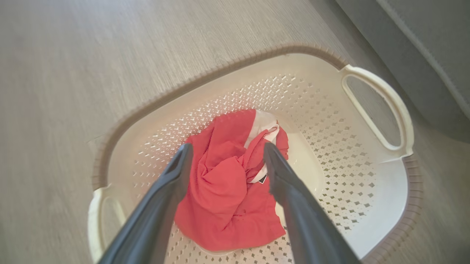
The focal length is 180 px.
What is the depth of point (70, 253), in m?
0.273
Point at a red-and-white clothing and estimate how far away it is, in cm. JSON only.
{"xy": [220, 205], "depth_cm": 25.0}
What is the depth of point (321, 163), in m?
0.302
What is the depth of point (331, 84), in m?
0.220
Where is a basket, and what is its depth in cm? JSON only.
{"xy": [367, 205], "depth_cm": 20.8}
